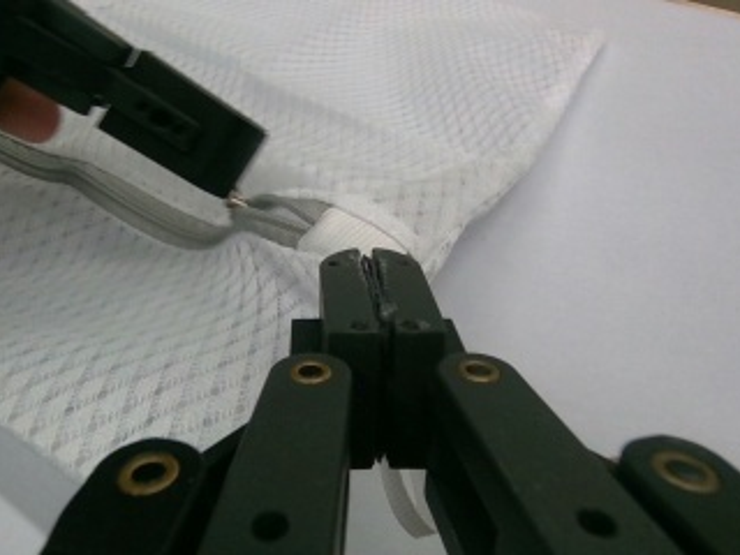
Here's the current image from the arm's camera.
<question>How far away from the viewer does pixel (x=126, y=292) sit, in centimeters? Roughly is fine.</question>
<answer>17 cm</answer>
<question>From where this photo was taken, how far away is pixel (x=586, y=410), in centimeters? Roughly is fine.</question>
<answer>15 cm</answer>
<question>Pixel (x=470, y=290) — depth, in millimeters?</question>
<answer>178 mm</answer>
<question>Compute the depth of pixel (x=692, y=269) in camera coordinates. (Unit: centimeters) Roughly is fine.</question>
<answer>19 cm</answer>
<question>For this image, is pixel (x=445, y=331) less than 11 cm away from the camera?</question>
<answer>yep</answer>
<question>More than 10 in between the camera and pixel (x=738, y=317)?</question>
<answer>nope</answer>
